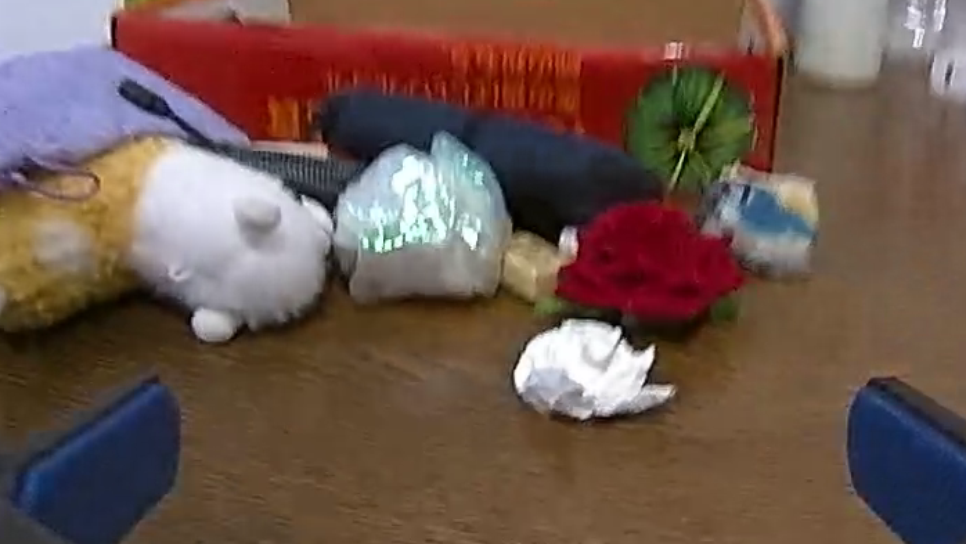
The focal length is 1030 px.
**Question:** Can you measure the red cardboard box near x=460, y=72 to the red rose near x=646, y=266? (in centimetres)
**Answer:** Roughly 16.5 centimeters

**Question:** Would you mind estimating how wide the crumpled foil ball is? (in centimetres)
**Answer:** Roughly 4.1 centimeters

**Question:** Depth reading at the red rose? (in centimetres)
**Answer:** Roughly 33.3 centimeters

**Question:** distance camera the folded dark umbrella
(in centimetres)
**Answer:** Roughly 39.6 centimeters

